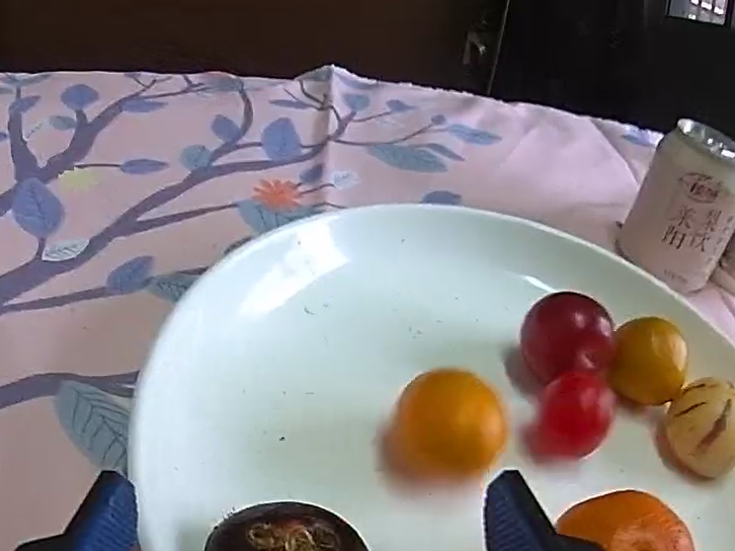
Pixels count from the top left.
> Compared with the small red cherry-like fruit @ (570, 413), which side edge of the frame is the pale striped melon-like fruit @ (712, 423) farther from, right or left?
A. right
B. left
B
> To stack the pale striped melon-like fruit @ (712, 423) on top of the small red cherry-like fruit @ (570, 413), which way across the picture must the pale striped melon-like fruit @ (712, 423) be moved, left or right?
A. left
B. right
A
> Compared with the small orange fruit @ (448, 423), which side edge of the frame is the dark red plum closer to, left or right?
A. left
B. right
B
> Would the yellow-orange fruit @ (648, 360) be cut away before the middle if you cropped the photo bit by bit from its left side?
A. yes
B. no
B
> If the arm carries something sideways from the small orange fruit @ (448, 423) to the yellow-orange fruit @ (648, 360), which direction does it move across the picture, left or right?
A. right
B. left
A
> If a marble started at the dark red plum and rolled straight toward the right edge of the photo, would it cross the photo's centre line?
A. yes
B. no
B
